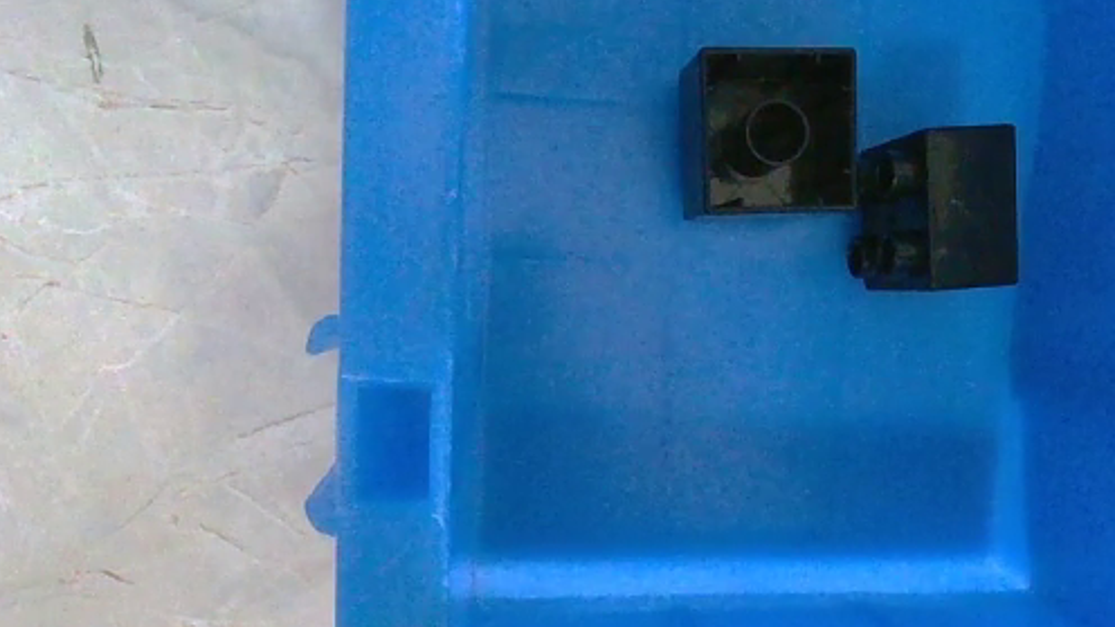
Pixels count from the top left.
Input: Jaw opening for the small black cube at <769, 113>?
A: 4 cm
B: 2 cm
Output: A
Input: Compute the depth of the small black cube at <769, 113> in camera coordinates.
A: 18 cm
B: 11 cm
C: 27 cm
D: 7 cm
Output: A
